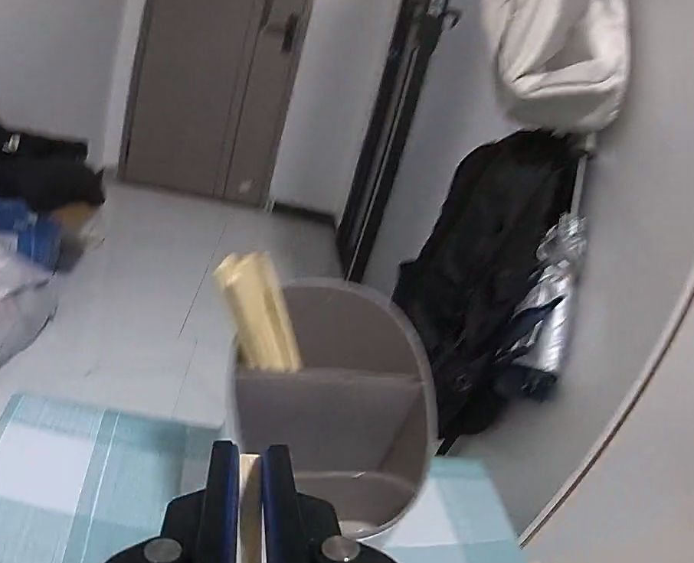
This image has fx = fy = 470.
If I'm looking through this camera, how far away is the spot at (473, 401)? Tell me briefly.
Along the camera's viewing axis, the spot at (473, 401) is 62.0 cm out.

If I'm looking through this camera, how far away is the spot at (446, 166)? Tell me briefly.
Along the camera's viewing axis, the spot at (446, 166) is 103.8 cm out.

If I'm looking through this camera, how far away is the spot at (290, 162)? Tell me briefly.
Along the camera's viewing axis, the spot at (290, 162) is 251.5 cm out.

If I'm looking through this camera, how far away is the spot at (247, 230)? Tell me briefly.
Along the camera's viewing axis, the spot at (247, 230) is 221.1 cm out.

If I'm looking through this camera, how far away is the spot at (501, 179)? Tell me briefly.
Along the camera's viewing axis, the spot at (501, 179) is 56.6 cm out.

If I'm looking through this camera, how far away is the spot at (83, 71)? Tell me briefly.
Along the camera's viewing axis, the spot at (83, 71) is 172.9 cm out.

